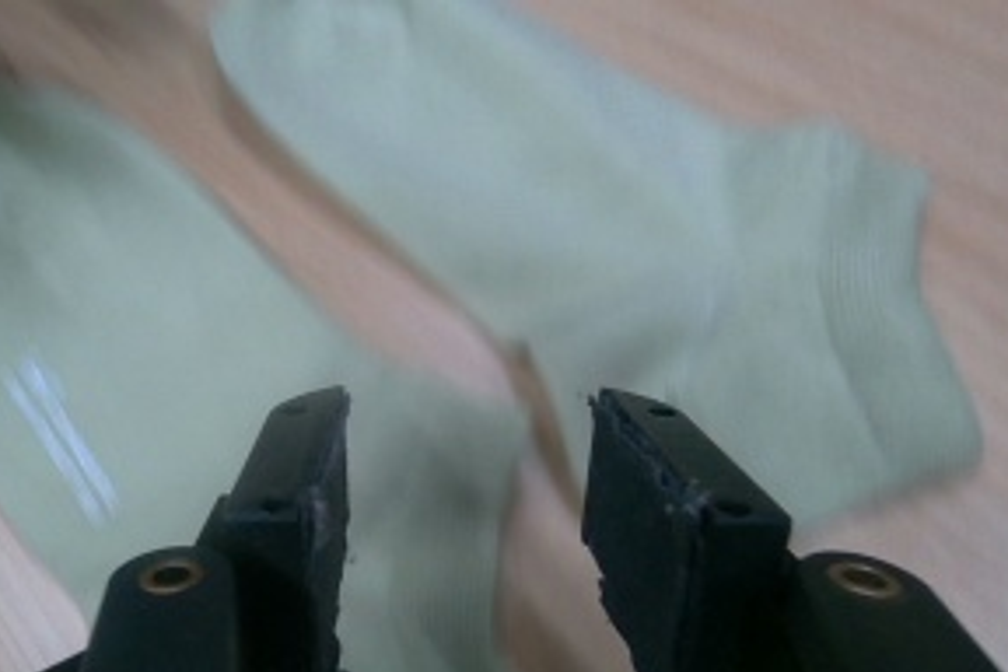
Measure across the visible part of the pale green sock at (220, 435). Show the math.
True span ≈ 7.5 cm
Edge pixels: (52, 569), (343, 339)
Apparent span = √((343 - 52)² + (569 - 339)²) = 371 px
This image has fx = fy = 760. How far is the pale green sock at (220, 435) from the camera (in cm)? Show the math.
Distance from the camera = focal length × true span / apparent span = 760 × 7.5 / 371 = 15.4 cm
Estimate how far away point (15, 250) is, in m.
0.183
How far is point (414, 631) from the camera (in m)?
0.138
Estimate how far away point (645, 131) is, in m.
0.177
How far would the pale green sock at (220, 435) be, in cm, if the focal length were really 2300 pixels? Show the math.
Distance from the camera = focal length × true span / apparent span = 2300 × 7.5 / 371 = 46.5 cm
